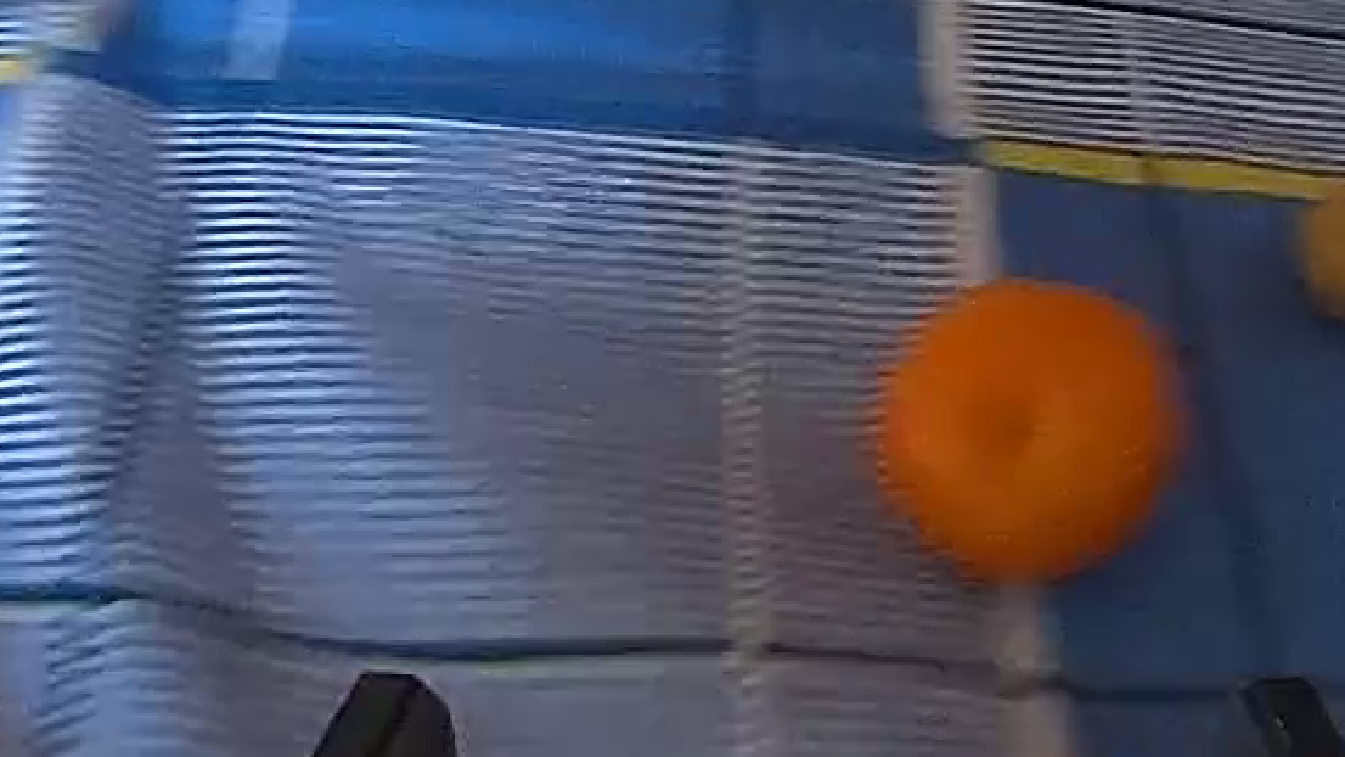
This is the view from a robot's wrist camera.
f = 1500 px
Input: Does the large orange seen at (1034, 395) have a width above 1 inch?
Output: Yes
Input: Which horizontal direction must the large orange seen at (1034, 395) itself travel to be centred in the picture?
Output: Left
